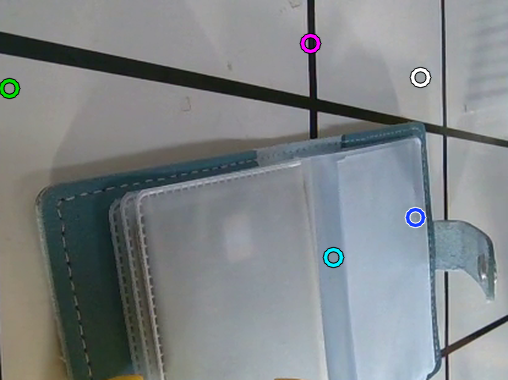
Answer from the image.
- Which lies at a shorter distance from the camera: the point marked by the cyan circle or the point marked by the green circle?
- The point marked by the green circle
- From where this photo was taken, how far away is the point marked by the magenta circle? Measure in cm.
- Approximately 15.5 cm
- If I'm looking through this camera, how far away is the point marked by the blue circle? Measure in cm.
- Approximately 18.4 cm
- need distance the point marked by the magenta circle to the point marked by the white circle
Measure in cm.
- Approximately 7.6 cm
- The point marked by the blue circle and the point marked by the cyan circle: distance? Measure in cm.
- Approximately 5.6 cm
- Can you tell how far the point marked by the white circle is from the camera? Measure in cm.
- Approximately 21.2 cm
